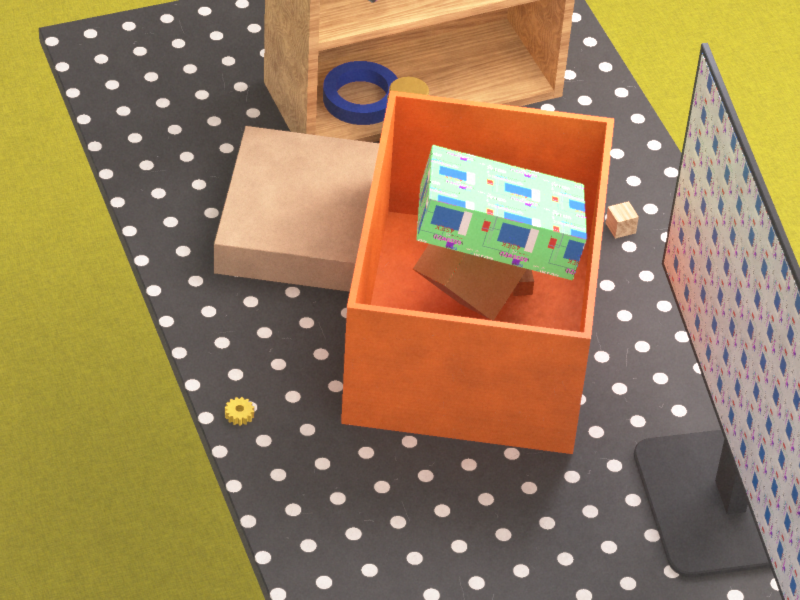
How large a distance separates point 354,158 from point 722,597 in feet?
2.74

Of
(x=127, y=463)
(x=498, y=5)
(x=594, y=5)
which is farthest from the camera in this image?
(x=594, y=5)

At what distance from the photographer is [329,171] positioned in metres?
3.46

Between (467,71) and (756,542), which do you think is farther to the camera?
(467,71)

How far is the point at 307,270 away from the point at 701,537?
0.65 m

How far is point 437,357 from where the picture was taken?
3.12m

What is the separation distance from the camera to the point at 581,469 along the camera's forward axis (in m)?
3.20

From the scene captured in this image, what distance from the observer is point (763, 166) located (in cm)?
474.7

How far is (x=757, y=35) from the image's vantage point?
500.6 centimetres

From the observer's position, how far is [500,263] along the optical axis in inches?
129.70

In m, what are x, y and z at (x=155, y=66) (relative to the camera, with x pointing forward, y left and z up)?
(3.682, 0.359, 0.343)

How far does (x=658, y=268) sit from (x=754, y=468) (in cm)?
53.5

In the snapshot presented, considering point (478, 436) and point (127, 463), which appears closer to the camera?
point (478, 436)

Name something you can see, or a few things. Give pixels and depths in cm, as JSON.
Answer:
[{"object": "cube", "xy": [622, 219], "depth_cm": 346.6}, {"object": "gear", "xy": [241, 407], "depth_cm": 323.1}]

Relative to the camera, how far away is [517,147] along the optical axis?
3.38 m

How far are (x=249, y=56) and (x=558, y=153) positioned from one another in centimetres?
57.2

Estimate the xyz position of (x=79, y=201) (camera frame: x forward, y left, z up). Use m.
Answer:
(4.593, 0.587, 0.180)

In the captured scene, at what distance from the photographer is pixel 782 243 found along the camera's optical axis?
2.79 m
